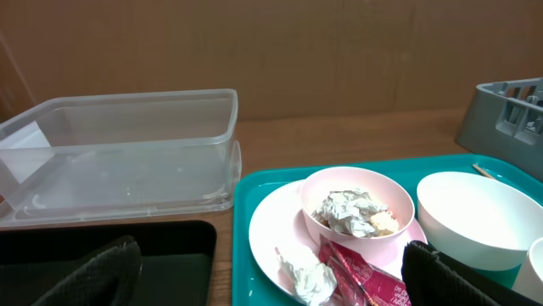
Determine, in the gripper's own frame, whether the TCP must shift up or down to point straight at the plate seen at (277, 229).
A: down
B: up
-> A: down
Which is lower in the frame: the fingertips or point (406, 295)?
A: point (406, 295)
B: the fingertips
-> A: point (406, 295)
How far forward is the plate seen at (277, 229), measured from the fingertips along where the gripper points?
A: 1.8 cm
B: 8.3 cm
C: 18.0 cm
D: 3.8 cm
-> C: 18.0 cm
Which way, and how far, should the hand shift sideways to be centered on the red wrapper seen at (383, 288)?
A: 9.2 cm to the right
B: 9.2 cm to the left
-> A: 9.2 cm to the right
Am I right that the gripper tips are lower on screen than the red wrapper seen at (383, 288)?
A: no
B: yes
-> A: no
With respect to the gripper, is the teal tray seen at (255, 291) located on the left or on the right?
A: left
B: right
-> A: left
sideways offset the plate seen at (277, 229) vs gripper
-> 0.6 cm to the right
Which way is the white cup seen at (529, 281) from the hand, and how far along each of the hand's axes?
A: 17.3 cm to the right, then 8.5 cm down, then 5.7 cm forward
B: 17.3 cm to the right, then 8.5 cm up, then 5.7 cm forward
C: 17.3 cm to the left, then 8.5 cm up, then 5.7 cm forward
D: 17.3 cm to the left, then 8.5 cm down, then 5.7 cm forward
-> A: 17.3 cm to the right, then 8.5 cm down, then 5.7 cm forward
